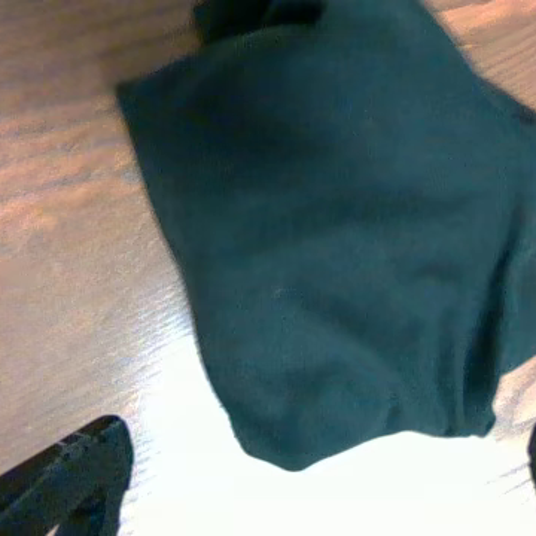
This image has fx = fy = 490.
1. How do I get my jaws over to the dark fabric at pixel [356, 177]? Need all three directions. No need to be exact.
0 in to the right; 0 in up; 6 in forward
